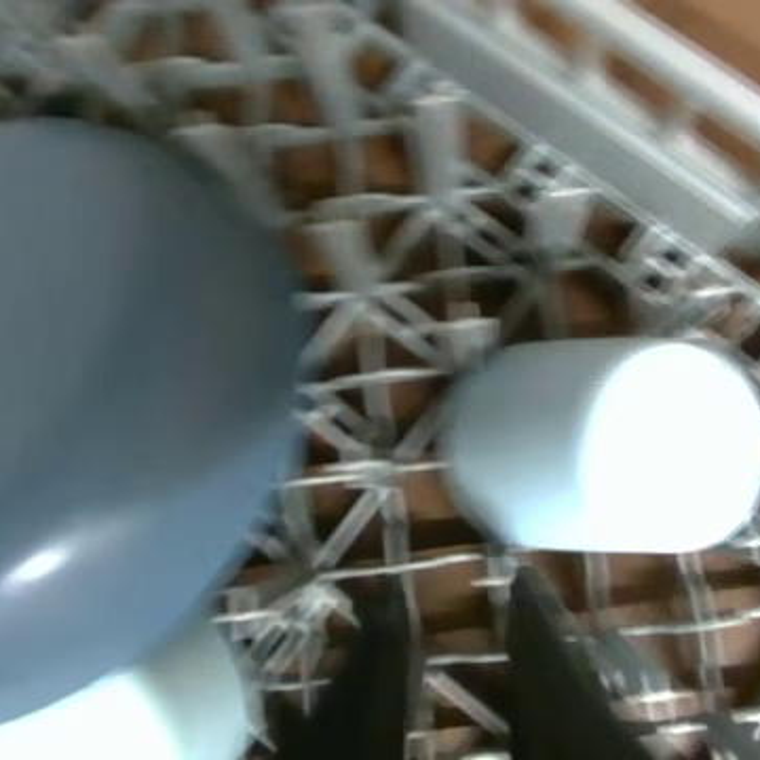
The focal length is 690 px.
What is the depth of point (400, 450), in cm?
28.3
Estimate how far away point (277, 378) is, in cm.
20.4
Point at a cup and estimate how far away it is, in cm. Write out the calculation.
Location: (609, 433)
Edges: (606, 338), (606, 552)
Apparent size = 552 - 338 = 214 px
True size: about 6.2 cm
Distance from the camera = focal length * true size / apparent size = 690 * 6.2 / 214 = 20.0 cm
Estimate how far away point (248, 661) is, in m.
0.27
